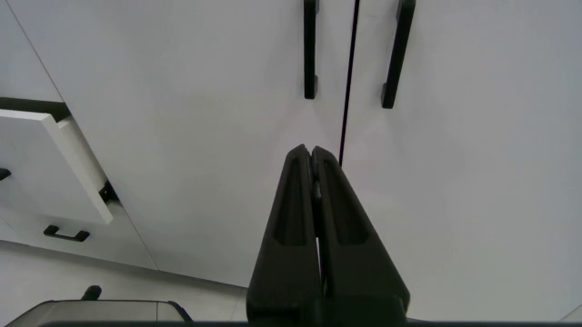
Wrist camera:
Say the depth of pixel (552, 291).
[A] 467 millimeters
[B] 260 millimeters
A
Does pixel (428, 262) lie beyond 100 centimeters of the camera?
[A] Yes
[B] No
B
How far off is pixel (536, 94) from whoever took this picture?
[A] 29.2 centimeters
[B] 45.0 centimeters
A
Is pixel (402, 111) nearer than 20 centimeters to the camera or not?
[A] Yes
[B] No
B
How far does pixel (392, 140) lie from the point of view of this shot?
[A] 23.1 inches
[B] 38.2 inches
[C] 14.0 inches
C
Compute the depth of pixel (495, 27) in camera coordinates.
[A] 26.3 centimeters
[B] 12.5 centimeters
A
